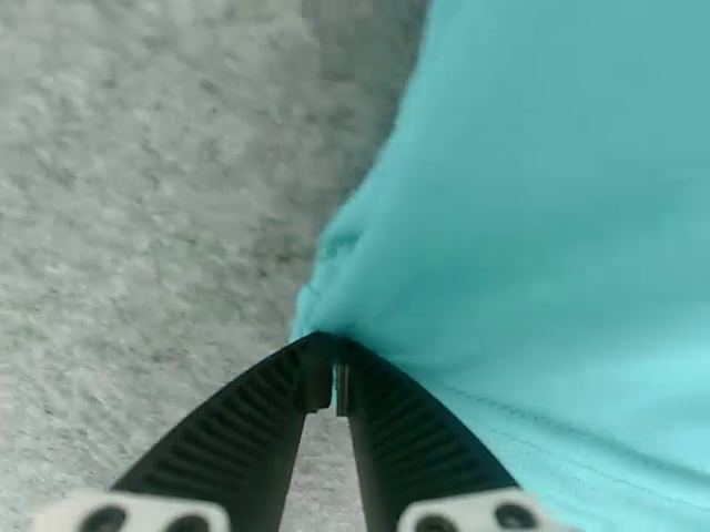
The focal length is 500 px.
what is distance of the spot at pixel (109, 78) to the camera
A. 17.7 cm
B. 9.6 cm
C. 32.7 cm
B
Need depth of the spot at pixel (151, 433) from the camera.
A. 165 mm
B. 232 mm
A
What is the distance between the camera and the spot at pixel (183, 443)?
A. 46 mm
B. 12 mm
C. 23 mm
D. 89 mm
D
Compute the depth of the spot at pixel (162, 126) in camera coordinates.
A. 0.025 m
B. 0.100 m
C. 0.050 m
B
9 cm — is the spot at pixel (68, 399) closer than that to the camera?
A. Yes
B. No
B
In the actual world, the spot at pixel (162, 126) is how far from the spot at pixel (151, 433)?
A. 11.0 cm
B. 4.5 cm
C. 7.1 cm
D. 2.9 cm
A
